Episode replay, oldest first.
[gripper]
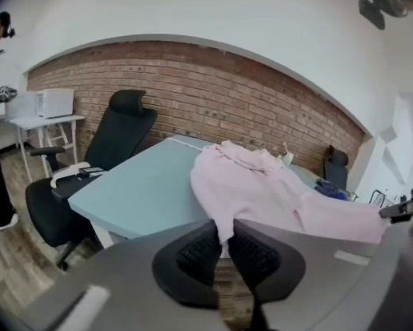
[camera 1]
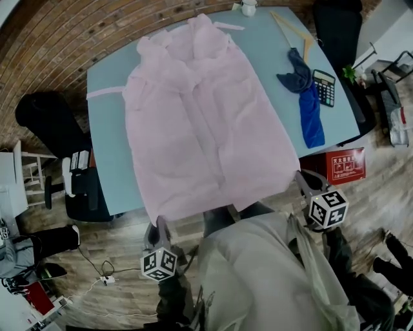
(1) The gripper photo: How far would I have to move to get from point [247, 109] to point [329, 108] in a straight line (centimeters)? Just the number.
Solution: 85.8
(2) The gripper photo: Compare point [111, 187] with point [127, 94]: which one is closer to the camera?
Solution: point [111, 187]
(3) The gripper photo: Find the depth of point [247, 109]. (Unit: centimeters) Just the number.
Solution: 80.6
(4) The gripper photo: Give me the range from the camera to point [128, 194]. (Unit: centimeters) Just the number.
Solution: 25.5
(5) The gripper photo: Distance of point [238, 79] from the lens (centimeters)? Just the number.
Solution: 72.9
